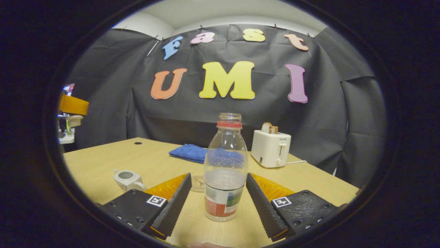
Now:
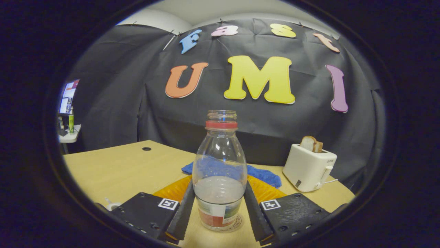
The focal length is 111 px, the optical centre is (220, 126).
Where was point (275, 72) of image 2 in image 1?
[239, 74]
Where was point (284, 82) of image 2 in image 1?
[246, 82]
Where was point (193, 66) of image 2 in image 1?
[174, 71]
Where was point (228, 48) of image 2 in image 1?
[203, 55]
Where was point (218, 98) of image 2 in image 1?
[194, 98]
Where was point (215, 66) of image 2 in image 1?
[192, 72]
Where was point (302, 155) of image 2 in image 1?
[260, 136]
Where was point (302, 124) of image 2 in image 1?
[262, 114]
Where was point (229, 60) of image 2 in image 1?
[203, 66]
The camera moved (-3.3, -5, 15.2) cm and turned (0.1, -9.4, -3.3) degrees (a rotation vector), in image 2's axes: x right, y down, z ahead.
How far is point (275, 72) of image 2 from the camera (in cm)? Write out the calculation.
Same point in image 1: (239, 74)
Lens distortion: too large to triangulate
Estimated depth ≈ 45.6 cm
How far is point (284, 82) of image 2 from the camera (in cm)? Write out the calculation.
Same point in image 1: (246, 82)
Lens distortion: too large to triangulate
Estimated depth ≈ 43.9 cm
